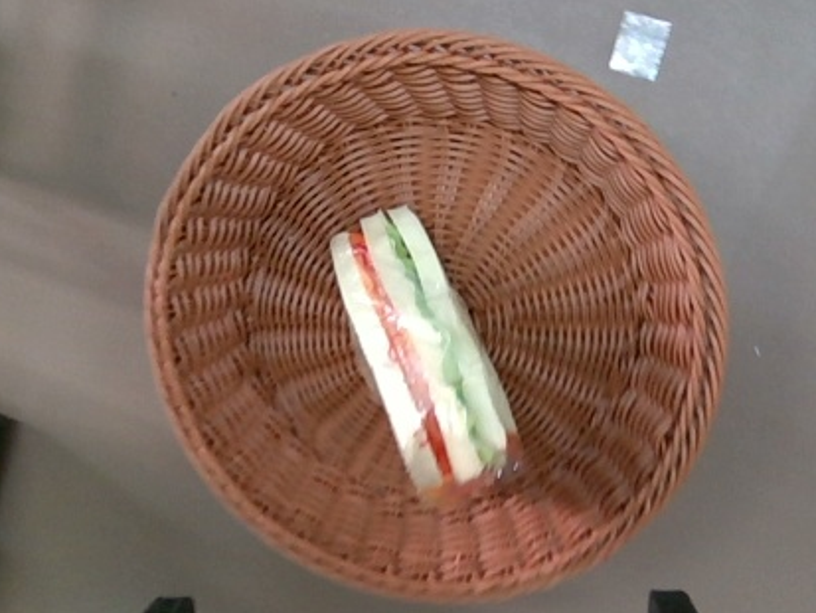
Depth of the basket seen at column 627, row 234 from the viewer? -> 40.6 cm.
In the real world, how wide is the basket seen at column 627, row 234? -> 29.2 cm or so.
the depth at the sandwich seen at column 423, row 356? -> The depth is 35.1 cm.
